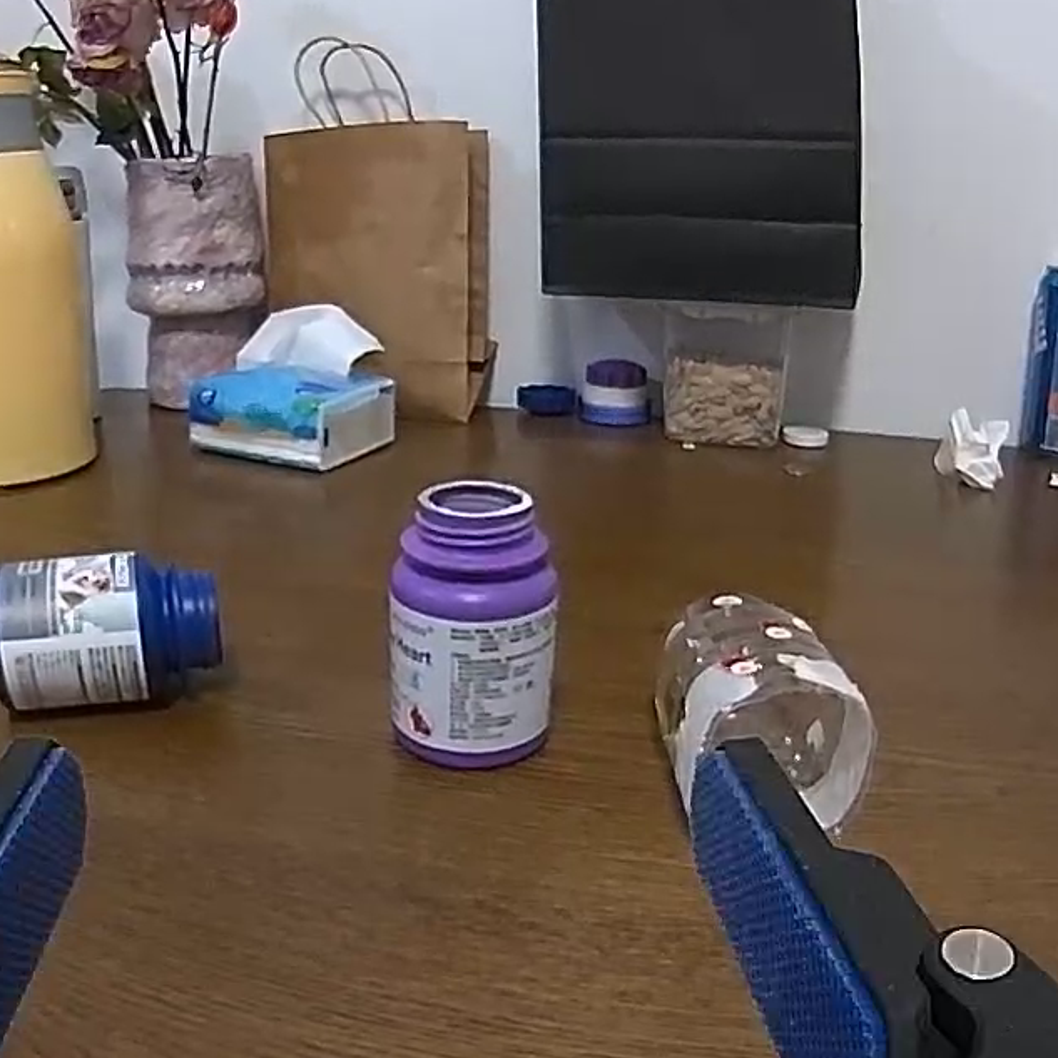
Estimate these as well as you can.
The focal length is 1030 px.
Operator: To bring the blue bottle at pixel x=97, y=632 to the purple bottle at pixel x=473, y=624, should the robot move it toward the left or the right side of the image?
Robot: Right
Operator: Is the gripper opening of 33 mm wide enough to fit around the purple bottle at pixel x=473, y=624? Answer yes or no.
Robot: No
